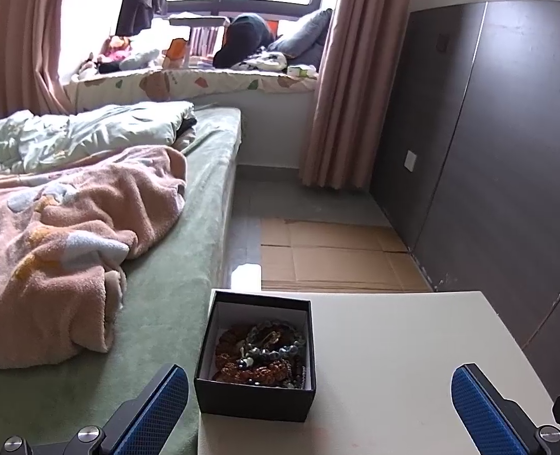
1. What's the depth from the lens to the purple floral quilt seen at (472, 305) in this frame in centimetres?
I'd need a view that shows the purple floral quilt, and this one doesn't.
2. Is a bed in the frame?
yes
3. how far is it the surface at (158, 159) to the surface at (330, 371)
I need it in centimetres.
Estimated: 56.2 cm.
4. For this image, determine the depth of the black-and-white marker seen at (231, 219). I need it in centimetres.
No black-and-white marker in view, so I can't say.
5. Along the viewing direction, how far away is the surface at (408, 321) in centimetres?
39.4 cm from the camera.
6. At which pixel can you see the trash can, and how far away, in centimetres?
I can't see the trash can here.
